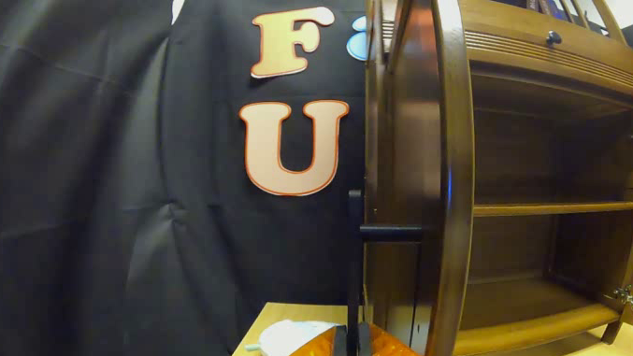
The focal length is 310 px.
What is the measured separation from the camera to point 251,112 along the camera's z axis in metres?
0.90

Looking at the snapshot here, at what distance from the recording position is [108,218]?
0.68 m

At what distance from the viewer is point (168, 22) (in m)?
0.94

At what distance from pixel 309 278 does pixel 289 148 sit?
18.79 inches

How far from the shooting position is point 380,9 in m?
0.35

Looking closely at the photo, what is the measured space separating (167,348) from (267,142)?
82.9cm

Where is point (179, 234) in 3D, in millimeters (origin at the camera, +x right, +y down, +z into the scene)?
(-455, 202, 896)

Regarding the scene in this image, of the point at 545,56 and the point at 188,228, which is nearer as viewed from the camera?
the point at 545,56

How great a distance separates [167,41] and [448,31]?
3.825 feet

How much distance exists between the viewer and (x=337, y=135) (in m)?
0.85

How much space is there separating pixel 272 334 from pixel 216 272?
50.2 centimetres

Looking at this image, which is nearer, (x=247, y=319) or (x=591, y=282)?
(x=591, y=282)

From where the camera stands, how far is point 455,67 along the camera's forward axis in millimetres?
127

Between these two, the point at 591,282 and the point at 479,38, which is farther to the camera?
the point at 591,282

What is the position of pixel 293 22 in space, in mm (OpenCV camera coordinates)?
(-94, -607, 905)

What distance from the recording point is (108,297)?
60.8 cm

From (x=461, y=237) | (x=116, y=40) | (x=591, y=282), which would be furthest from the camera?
(x=116, y=40)

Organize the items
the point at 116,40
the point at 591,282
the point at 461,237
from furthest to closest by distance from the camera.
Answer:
the point at 116,40, the point at 591,282, the point at 461,237

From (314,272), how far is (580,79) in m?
0.91

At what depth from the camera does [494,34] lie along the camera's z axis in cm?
33.9

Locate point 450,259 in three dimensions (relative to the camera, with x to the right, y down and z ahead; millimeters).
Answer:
(61, 42, 123)

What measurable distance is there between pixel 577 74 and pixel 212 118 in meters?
0.99

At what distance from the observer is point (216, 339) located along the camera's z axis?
2.964ft
